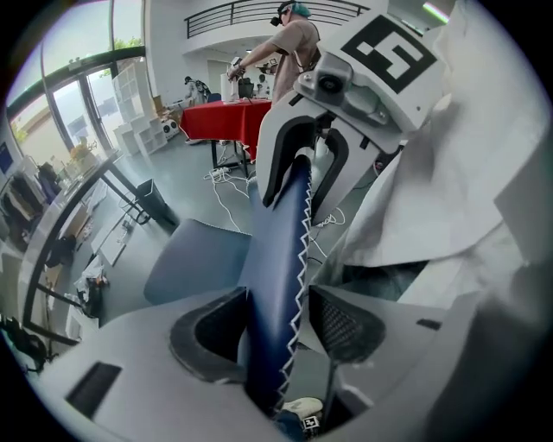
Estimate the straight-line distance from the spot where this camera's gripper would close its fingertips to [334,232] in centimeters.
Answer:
112.0

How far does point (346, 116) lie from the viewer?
0.334 ft

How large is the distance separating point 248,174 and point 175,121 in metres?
3.194

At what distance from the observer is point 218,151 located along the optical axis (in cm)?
179.3

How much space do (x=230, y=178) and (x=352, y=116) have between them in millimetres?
1512

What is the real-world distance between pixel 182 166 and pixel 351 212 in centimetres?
228.6

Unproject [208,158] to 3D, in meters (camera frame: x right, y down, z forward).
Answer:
(-1.028, -0.925, 1.670)

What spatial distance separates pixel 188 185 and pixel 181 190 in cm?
10.3

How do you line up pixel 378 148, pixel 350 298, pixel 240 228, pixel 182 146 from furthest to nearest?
pixel 182 146 → pixel 240 228 → pixel 378 148 → pixel 350 298

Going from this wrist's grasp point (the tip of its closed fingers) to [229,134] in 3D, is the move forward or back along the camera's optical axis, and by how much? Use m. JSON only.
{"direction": "forward", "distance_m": 0.830}

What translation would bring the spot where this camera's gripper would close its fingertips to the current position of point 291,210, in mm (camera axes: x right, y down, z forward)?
(3, -63, 2)

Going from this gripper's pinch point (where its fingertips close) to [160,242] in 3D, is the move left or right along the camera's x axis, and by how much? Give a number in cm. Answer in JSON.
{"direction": "left", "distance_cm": 104.8}

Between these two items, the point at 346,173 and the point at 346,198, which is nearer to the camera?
the point at 346,173

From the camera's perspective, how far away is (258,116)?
874mm

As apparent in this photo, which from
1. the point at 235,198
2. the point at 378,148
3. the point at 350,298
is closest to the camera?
the point at 350,298

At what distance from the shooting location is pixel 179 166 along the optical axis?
1568 millimetres

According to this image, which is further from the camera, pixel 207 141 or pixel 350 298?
pixel 207 141

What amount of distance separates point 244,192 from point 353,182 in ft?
4.247

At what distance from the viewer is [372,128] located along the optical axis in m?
0.099

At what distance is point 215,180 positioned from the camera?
1374mm

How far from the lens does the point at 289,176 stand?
0.446 ft

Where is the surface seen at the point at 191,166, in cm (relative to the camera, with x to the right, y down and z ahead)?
(-123.1, -78.0, 155.9)

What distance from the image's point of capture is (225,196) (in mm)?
1256

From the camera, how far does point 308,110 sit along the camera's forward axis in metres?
0.106

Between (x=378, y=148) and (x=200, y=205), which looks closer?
(x=378, y=148)

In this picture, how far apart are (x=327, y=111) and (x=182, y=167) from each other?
2.118m

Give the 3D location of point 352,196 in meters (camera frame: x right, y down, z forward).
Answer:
(0.883, -0.300, 1.427)
